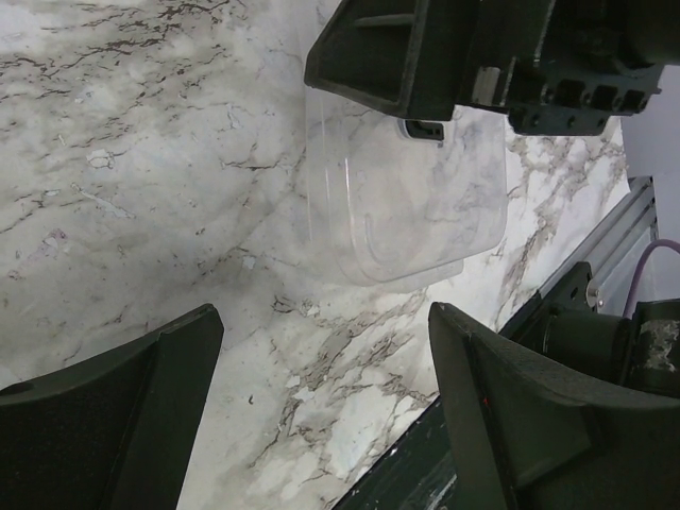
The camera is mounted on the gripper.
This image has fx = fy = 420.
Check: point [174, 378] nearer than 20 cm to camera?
Yes

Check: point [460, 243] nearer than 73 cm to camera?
Yes

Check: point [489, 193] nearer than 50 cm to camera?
Yes

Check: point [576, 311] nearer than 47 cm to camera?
Yes

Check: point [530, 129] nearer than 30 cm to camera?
Yes

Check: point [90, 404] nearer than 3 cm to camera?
No

